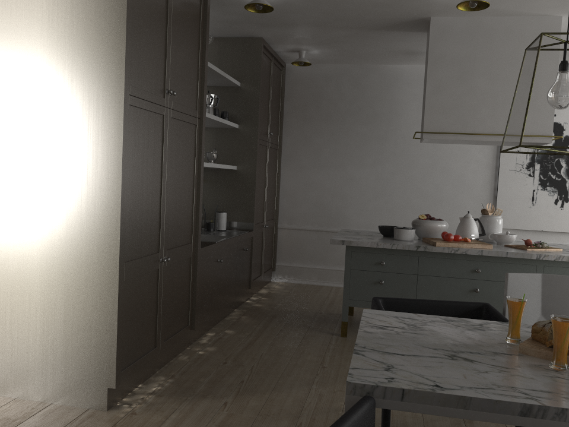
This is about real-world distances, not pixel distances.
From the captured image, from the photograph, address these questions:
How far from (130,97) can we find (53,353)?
127 cm

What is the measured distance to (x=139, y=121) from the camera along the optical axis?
260 centimetres

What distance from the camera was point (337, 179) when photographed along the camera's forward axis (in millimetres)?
5647

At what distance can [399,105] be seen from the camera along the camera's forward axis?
5474 millimetres

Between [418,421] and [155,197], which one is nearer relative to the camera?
[418,421]

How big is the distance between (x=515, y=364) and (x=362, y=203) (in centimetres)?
399

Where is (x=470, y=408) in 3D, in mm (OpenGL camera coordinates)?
(494, -516, -1389)

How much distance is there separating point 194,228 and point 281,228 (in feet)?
8.04

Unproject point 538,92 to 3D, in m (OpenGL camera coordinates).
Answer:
(1.82, 0.87, -3.73)

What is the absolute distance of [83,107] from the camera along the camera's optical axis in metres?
2.43

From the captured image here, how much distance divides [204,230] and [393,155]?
2217 mm

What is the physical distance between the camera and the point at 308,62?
5062mm

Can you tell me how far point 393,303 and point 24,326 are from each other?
5.82ft

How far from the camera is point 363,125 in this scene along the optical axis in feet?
18.2

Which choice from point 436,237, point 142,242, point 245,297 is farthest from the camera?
point 245,297

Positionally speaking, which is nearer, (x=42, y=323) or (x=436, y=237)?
(x=42, y=323)

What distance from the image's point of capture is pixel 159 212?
2.89 metres

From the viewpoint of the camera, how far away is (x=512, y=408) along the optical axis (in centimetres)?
137

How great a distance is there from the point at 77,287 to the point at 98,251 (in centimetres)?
21

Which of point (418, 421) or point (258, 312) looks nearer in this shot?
point (418, 421)

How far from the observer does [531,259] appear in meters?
3.55

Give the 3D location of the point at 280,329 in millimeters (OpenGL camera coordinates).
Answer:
(-31, -873, -3971)

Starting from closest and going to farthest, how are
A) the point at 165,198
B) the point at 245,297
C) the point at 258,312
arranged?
1. the point at 165,198
2. the point at 258,312
3. the point at 245,297
